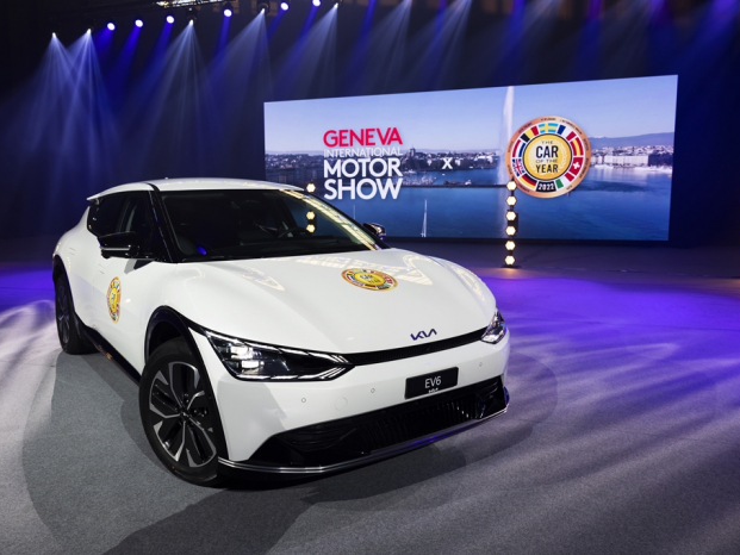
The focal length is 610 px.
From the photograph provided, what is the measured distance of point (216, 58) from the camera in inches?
558

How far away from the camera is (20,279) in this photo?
26.7ft

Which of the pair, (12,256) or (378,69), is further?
(378,69)

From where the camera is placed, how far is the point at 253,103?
14101mm

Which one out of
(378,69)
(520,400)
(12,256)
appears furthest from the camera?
(378,69)

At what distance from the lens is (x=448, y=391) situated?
7.66ft

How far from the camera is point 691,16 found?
37.2ft

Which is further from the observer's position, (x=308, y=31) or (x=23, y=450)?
(x=308, y=31)

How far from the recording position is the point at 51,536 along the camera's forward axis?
2.11 m

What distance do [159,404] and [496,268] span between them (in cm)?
704

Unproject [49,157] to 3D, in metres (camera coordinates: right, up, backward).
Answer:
(-7.96, 2.97, -14.91)

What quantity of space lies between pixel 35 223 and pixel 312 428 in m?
15.4

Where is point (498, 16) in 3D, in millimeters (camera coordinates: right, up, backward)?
(2571, 5232, -12231)

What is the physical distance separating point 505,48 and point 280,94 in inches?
198

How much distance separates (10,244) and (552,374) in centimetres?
1287

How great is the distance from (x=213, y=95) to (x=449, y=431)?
13.7 m

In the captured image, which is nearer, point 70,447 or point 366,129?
point 70,447

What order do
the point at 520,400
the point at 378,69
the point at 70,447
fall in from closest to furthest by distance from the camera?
the point at 70,447
the point at 520,400
the point at 378,69

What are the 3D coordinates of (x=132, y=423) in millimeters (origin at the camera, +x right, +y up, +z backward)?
(-1239, -762, -3146)

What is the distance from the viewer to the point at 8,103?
14053 mm

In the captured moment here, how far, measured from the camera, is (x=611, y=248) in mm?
11711

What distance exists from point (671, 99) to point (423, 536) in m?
11.6

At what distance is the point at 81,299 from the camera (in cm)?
372
